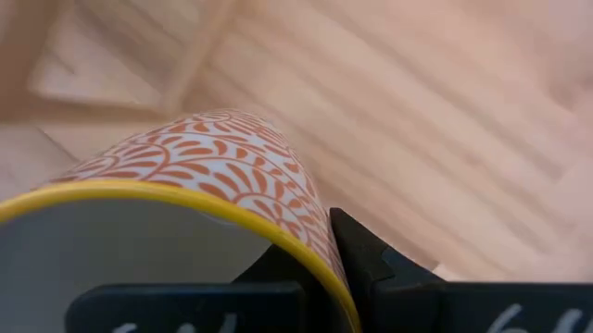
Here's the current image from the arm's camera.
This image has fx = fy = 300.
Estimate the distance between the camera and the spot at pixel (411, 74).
~24.3 cm
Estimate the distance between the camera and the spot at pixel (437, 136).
~24.6 cm
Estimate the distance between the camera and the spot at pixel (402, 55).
~24.2 cm
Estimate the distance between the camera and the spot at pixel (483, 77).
~23.4 cm
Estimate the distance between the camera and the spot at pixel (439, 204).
~25.4 cm
